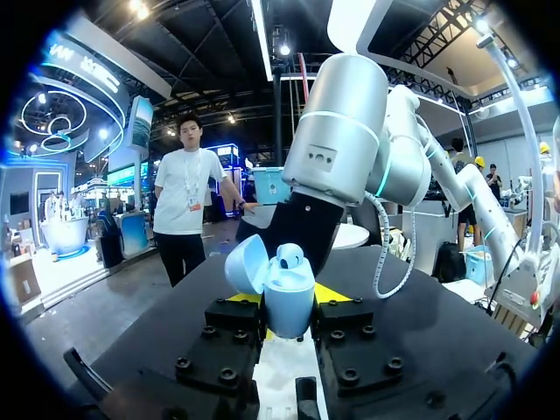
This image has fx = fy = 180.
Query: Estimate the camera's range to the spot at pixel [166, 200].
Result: 1003 mm.
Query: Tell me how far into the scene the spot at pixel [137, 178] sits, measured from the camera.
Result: 2604 mm.
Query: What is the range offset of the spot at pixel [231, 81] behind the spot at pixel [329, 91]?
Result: 4418 mm.
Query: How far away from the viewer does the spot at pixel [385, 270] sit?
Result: 447 mm.
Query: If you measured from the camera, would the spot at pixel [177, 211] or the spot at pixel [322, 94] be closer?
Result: The spot at pixel [322, 94].
